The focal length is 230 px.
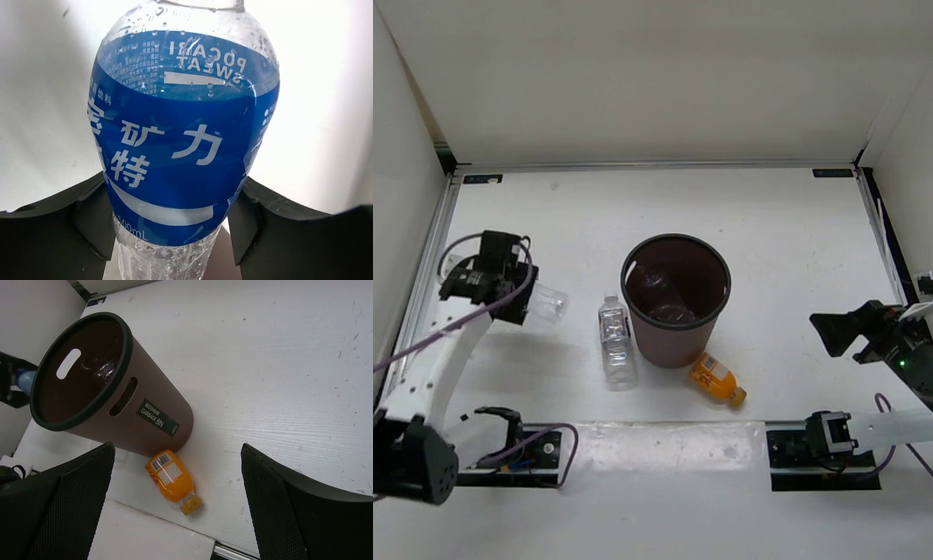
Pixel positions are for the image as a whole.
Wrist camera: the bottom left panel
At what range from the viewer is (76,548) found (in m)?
0.099

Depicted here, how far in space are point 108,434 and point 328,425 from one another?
35.4 cm

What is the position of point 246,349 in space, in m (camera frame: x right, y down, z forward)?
(0.133, -0.166, 0.509)

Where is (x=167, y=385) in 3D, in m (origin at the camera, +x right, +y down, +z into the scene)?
(-0.034, -0.066, 0.397)

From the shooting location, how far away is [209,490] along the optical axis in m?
0.429

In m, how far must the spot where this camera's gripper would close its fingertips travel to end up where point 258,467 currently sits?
0.057

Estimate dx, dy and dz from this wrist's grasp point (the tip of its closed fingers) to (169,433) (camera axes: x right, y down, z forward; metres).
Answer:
(-0.026, 0.001, 0.276)

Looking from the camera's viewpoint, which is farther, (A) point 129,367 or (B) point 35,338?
(B) point 35,338

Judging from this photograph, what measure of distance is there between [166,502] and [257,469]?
378 mm

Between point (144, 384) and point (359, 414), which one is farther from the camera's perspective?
point (359, 414)

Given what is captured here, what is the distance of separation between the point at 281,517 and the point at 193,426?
0.413 metres

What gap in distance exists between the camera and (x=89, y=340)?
1.286 feet

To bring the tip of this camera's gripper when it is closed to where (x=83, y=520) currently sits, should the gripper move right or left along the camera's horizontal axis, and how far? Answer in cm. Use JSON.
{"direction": "left", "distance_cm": 4.2}

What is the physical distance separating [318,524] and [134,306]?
2.826 feet

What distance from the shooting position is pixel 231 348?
52.9cm

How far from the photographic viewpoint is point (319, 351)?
1.418ft

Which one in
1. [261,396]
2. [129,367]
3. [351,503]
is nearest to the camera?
[351,503]

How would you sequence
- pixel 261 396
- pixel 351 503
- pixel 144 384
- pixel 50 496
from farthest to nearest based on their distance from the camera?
1. pixel 261 396
2. pixel 144 384
3. pixel 50 496
4. pixel 351 503

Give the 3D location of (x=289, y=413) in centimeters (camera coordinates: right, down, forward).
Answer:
(18.7, -1.9, 41.5)

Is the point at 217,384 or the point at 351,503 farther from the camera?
the point at 217,384

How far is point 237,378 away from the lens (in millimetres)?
491

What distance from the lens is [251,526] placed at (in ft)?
1.231

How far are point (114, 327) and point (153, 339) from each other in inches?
12.96

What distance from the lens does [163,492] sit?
406 mm

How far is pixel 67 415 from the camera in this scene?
37.4 centimetres

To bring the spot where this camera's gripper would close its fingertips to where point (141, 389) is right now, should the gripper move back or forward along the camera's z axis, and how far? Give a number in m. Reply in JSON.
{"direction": "forward", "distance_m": 0.178}

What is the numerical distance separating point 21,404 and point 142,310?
46.4cm
